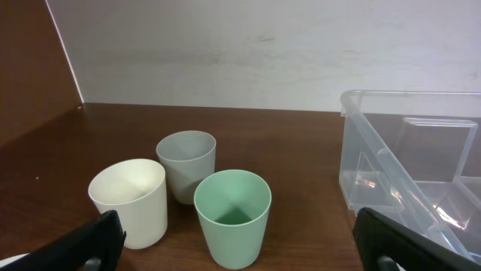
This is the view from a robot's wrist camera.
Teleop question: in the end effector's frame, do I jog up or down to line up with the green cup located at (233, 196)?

down

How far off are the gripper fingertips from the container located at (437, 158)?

38.1 centimetres

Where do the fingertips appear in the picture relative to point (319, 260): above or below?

above

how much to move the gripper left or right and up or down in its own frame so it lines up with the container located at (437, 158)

28.4 centimetres to the right, then 11.0 centimetres down

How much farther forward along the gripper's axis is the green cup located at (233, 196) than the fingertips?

15.5 centimetres

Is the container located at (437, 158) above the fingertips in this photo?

yes

